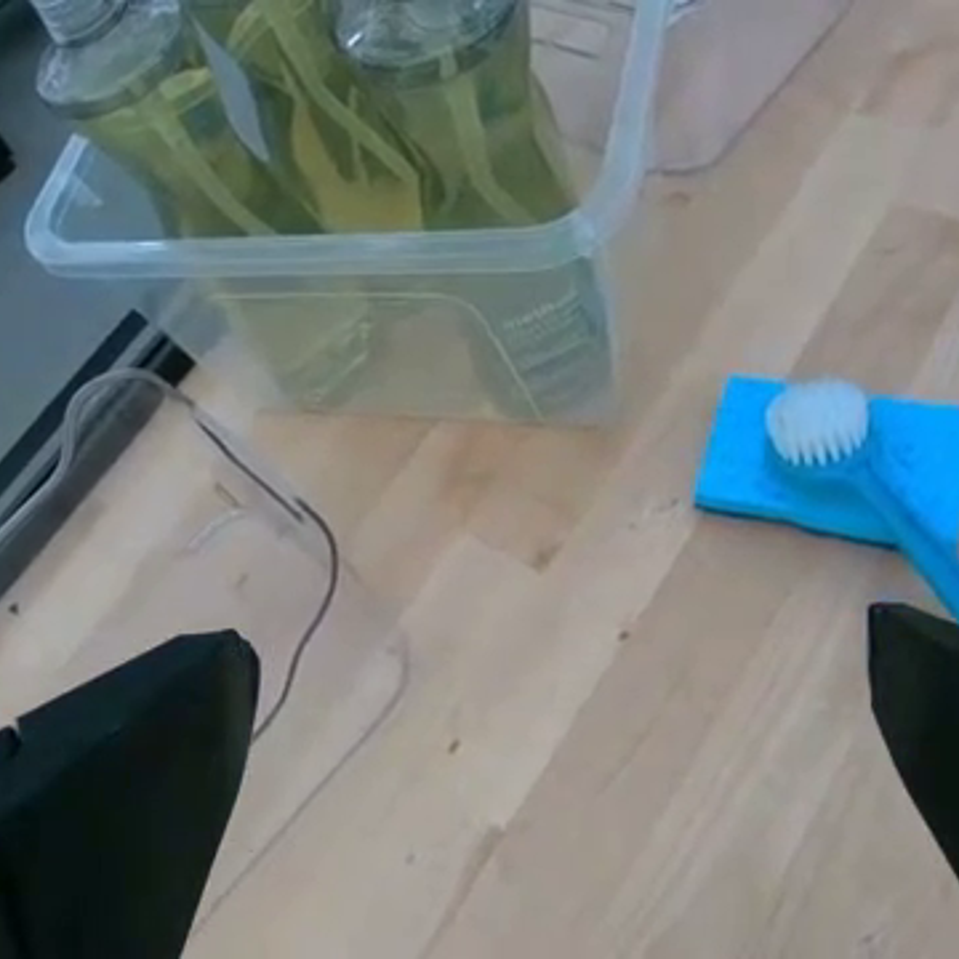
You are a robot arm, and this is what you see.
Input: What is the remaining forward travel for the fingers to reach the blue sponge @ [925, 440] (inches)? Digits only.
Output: 9.3
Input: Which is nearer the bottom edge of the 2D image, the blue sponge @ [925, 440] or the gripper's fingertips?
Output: the gripper's fingertips
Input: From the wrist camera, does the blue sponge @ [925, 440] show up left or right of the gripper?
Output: right
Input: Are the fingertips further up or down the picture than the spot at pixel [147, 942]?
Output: up
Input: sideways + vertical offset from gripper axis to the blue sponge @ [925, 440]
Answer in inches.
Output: right by 6.8 / down by 1.8
